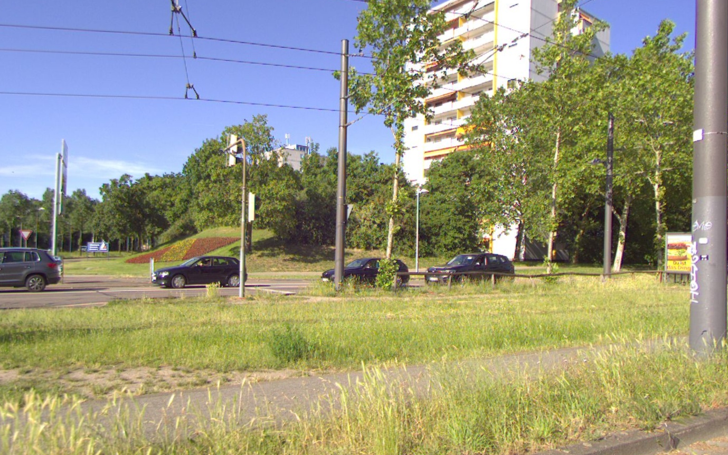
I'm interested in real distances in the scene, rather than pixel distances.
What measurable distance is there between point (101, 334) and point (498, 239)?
72.6m

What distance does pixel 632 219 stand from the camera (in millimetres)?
69371

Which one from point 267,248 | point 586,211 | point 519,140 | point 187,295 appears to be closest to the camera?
point 187,295

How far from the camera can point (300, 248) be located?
44.9 m

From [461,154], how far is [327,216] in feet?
53.7

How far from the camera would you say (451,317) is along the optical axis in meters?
8.08

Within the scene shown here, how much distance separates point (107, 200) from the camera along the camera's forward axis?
52749mm

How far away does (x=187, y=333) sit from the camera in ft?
24.4

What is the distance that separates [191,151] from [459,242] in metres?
30.4

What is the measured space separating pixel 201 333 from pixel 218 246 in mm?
40144

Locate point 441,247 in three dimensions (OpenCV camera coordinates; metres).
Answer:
(7.41, 1.85, 51.13)

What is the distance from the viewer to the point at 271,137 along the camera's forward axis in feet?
145

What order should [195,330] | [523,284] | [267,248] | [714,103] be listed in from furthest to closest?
1. [267,248]
2. [523,284]
3. [195,330]
4. [714,103]

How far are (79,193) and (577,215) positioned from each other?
230 feet

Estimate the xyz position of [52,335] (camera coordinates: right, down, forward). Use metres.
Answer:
(-4.35, 1.45, 6.88)

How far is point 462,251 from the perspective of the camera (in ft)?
169

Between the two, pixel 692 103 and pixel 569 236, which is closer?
pixel 692 103

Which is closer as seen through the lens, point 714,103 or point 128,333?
point 714,103

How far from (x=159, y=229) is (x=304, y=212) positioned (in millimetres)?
26456

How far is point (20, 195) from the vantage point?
57.6 m

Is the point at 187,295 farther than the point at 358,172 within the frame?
No

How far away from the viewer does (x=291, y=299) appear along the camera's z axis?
46.0ft

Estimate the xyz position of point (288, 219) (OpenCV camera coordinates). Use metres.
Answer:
(-6.20, -0.61, 42.12)
